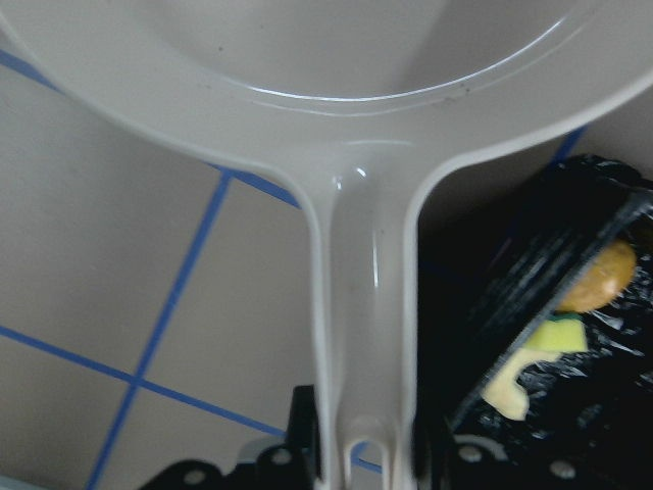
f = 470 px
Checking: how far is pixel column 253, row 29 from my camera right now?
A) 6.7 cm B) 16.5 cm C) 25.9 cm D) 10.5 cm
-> B
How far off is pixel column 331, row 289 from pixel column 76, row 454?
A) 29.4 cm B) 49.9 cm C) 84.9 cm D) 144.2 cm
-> B
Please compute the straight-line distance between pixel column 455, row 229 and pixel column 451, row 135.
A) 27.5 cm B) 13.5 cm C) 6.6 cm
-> A
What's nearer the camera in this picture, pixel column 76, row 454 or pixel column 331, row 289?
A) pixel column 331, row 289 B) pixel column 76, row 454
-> A
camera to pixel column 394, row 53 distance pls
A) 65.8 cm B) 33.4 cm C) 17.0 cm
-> C
